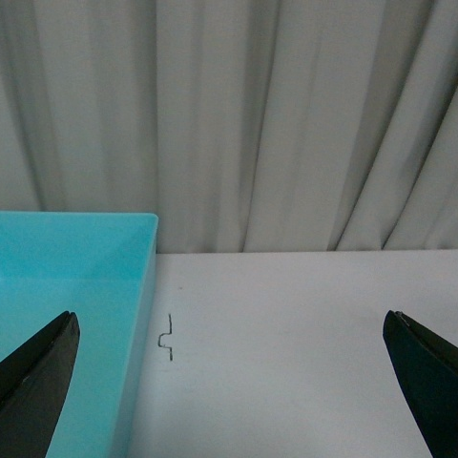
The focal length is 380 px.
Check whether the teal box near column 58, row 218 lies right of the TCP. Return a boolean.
false

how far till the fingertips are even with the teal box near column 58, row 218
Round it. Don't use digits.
thirty-four centimetres

